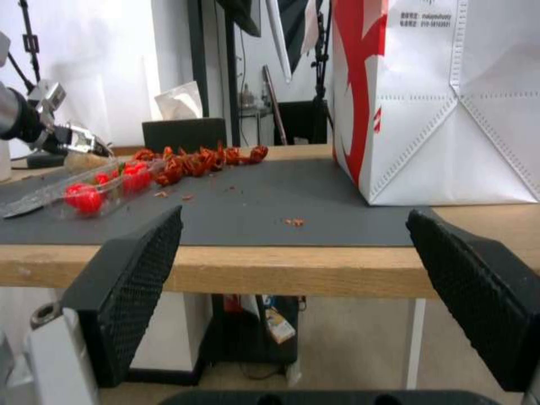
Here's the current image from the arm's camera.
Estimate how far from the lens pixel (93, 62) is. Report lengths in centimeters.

approximately 88.8 cm

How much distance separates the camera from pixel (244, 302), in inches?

approximately 54.2 in

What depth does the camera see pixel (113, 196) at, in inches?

approximately 15.2 in

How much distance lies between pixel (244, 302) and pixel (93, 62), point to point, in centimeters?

approximately 99.1 cm

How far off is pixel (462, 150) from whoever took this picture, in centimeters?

approximately 30.8 cm

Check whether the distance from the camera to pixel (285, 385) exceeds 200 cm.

no

